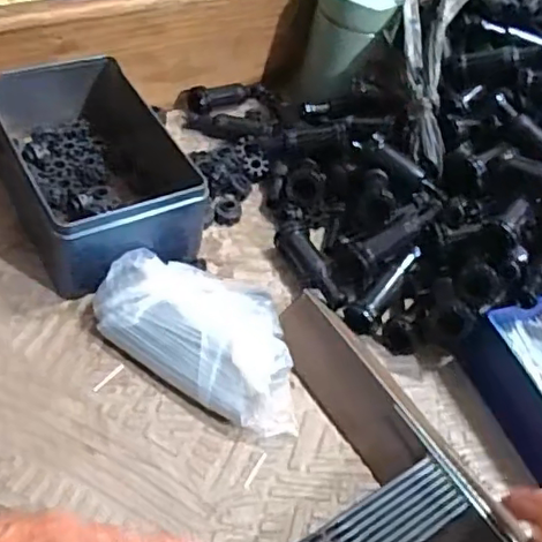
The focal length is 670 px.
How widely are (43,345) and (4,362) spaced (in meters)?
0.02

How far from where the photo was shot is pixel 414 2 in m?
0.48

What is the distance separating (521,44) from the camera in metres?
0.49

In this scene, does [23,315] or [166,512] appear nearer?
[166,512]

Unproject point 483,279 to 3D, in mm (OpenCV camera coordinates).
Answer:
(128, 5, 401)

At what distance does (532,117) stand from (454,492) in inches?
10.08

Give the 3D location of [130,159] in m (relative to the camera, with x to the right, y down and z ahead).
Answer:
(-0.099, -0.079, 0.478)

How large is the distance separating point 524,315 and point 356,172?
14.8cm

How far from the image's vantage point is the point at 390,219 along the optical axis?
0.44 m

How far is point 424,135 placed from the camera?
1.525 ft

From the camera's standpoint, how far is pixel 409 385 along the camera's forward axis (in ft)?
1.35

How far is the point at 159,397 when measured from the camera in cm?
37.8

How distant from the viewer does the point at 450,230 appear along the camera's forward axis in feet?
1.43

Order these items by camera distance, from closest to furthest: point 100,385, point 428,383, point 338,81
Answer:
point 100,385, point 428,383, point 338,81

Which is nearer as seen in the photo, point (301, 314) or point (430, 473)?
point (430, 473)

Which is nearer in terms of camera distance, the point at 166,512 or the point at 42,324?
the point at 166,512

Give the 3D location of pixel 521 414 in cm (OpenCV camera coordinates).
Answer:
(14.5, 8.2, 38.9)

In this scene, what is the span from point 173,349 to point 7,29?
0.23 meters

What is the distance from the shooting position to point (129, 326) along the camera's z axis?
38.3 centimetres

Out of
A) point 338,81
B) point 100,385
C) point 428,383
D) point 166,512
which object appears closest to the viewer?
point 166,512

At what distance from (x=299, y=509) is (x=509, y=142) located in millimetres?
266

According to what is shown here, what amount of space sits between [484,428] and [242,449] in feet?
0.48

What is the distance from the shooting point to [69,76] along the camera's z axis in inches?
18.43
